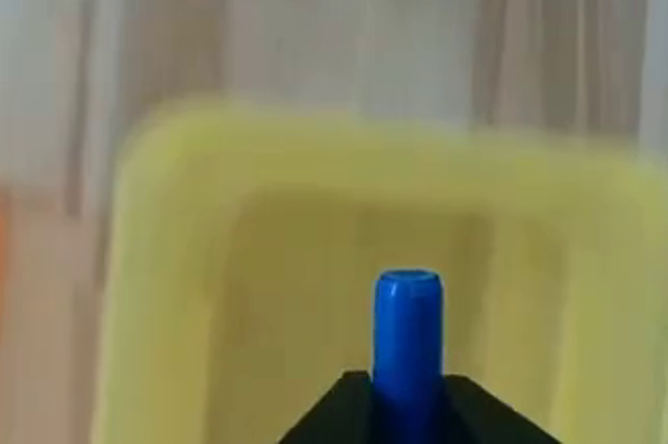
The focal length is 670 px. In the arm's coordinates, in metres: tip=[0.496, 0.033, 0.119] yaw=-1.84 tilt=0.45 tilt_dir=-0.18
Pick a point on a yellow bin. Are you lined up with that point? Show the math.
Yellow bin: at (275, 205)
Going straight down, the gripper lands at: (416, 411)
Gap right in the picture ≈ -0.038 m
Gap up in the picture ≈ 0.057 m
Picture right, in the arm's axes = (cos(yaw), sin(yaw)) = (cos(-1.84), sin(-1.84)) = (-0.266, -0.964)
Picture up, in the arm's axes = (-sin(yaw), cos(yaw)) = (0.964, -0.266)
Move = gap right × picture right + gap up × picture up = -0.038 × (-0.266, -0.964) + 0.057 × (0.964, -0.266) = (0.065, 0.021) m
New position = tip + move = (0.496, 0.033) + (0.065, 0.021) = (0.561, 0.054) m
Length of the move = √(0.065² + 0.021²) = 0.068 m
Lined up (within 0.02 m)? 0.068 ≥ 0.02, so no
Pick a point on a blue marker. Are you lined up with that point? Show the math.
Blue marker: at (406, 297)
Going straight down, the gripper lands at: (416, 411)
Gap right in the picture ≈ -0.002 m
Gap up in the picture ≈ 0.017 m
Picture right, in the arm's axes = (cos(yaw), sin(yaw)) = (cos(-1.84), sin(-1.84)) = (-0.266, -0.964)
Picture up, in the arm's axes = (-sin(yaw), cos(yaw)) = (0.964, -0.266)
Move = gap right × picture right + gap up × picture up = -0.002 × (-0.266, -0.964) + 0.017 × (0.964, -0.266) = (0.017, -0.003) m
New position = tip + move = (0.496, 0.033) + (0.017, -0.003) = (0.513, 0.030) m
Length of the move = √(0.017² + (-0.003)²) = 0.017 m
Lined up (within 0.02 m)? 0.017 < 0.02, so yes
